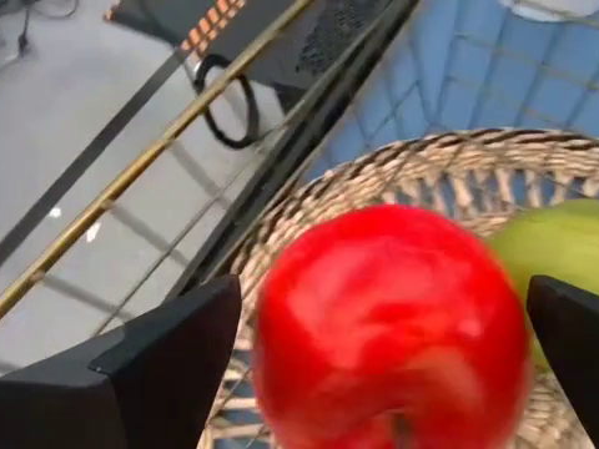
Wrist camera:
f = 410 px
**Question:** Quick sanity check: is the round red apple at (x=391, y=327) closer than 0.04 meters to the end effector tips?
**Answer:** Yes

